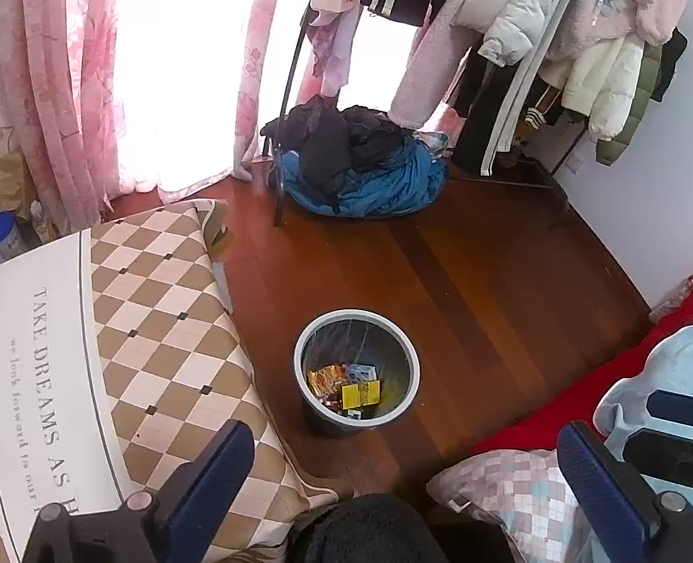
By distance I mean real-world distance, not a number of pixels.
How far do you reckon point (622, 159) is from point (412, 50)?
They're about 109.8 cm apart.
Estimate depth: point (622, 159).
The camera is 133.0 cm from point (622, 159).
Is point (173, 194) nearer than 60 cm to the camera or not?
Nope
